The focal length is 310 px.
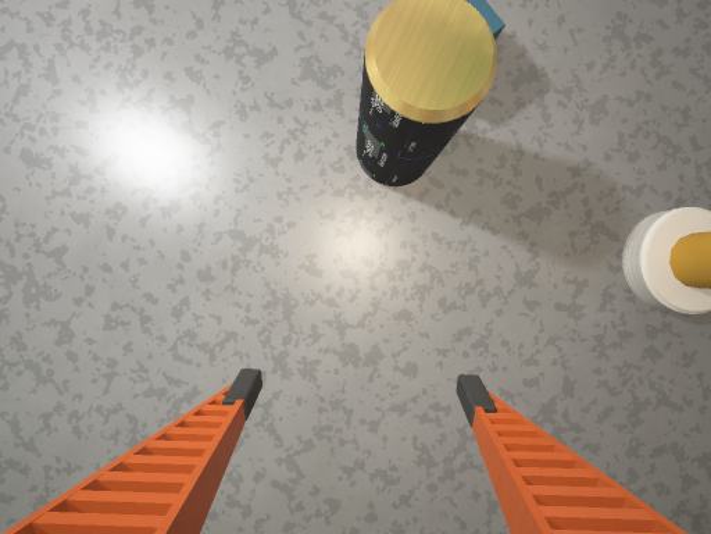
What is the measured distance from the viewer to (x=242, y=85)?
268mm

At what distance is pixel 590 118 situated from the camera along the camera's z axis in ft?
0.92

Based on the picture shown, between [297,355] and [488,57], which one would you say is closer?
[488,57]

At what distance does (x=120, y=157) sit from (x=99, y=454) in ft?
0.81

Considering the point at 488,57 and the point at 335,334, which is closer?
the point at 488,57

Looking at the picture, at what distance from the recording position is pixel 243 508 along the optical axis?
0.856 ft

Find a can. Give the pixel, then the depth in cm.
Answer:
(420, 84), 14.9 cm

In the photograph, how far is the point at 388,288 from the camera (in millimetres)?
269

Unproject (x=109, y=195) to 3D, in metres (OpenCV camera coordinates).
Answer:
(-0.207, -0.060, 0.262)

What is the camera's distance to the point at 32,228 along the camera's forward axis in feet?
0.85

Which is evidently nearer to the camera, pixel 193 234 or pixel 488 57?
pixel 488 57

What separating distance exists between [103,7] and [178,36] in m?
0.07

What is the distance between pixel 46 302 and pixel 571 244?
1.475 ft

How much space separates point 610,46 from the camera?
11.05 inches

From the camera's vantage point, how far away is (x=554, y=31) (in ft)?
0.92

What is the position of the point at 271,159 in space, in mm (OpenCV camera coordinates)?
(-72, -92, 268)

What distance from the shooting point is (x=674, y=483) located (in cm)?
27.5

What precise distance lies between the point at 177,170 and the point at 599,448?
17.17 inches
